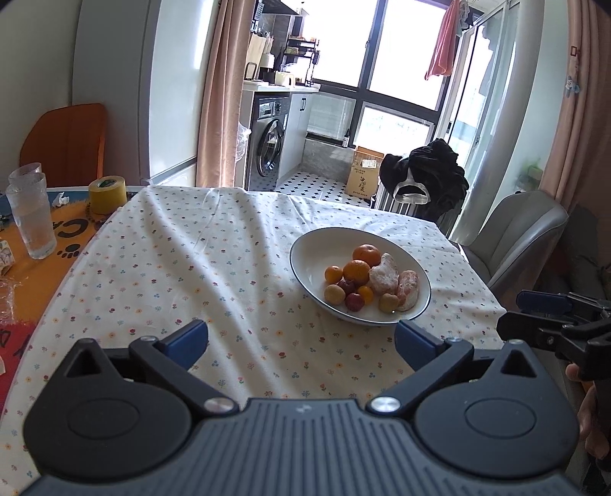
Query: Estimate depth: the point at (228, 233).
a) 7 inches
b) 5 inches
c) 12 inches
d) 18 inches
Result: d) 18 inches
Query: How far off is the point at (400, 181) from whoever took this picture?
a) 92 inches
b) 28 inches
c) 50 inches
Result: c) 50 inches
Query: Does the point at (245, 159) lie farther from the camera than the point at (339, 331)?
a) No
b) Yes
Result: b) Yes
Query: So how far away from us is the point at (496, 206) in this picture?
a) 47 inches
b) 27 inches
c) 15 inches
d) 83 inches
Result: a) 47 inches
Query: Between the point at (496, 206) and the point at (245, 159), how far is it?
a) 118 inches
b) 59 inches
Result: b) 59 inches
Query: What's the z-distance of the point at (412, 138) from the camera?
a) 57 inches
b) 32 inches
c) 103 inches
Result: c) 103 inches
